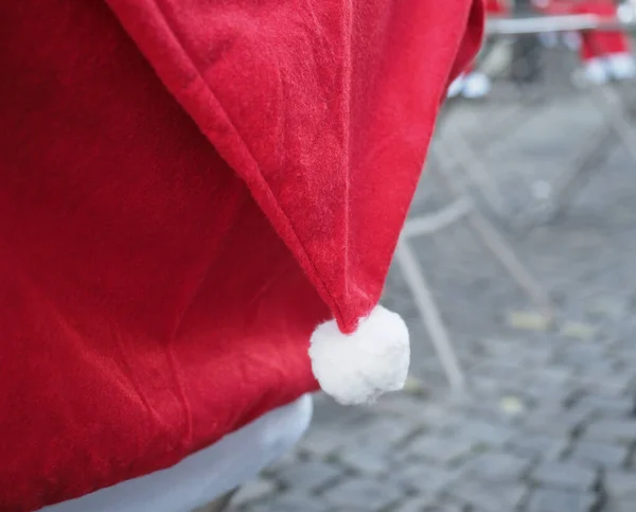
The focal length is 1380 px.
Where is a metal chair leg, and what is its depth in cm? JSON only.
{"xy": [429, 314], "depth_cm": 176.3}
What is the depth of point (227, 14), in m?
0.873
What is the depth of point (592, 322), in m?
2.030
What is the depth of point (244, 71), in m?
0.870
